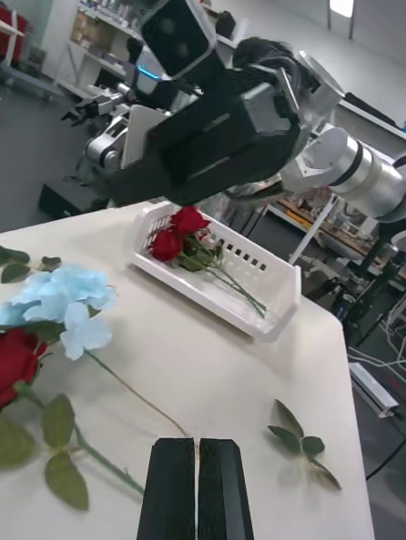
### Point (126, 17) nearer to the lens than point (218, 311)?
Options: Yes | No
No

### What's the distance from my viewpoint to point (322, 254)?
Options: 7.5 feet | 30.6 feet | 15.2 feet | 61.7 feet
15.2 feet

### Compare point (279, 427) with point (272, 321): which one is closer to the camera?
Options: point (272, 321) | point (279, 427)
point (279, 427)

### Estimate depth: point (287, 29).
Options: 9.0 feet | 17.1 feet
17.1 feet

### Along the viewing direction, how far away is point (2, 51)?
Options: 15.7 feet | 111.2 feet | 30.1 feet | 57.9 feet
15.7 feet

